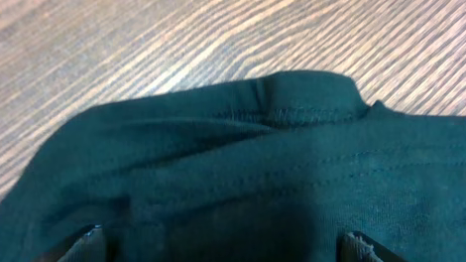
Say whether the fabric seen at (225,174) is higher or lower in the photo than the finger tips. higher
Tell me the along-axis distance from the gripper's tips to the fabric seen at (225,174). approximately 0.016 m
